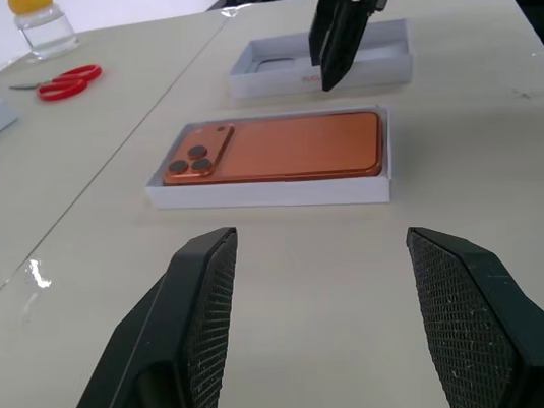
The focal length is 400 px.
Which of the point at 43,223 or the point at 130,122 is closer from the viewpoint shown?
the point at 43,223

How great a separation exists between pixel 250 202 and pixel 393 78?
0.610ft

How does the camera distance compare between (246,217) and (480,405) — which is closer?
(480,405)

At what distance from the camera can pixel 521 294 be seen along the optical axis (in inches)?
2.60

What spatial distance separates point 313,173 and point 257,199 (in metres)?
0.043

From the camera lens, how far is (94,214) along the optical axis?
0.313 m

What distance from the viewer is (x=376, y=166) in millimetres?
247

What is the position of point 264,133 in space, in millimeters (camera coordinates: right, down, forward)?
(-5, -54, 307)

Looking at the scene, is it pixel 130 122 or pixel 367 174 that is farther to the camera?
pixel 130 122

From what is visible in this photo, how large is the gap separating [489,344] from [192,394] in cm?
4.8

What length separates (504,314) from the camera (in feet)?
0.203

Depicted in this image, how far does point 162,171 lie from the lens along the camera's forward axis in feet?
1.001

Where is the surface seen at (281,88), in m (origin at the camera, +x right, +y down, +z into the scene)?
(0.009, -0.113, 0.389)

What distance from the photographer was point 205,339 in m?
0.070

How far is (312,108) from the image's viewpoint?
358mm

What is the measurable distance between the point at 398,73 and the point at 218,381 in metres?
0.339

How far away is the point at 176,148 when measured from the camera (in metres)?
0.321

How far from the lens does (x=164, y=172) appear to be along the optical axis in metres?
0.305

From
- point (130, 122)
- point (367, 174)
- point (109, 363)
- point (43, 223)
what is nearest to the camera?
point (109, 363)

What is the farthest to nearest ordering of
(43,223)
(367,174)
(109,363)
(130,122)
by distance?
(130,122)
(43,223)
(367,174)
(109,363)

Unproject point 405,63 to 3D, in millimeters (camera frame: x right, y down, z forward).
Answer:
(118, -124, 348)

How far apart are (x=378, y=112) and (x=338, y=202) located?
0.274 feet

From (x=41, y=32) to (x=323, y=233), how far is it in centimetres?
65.0
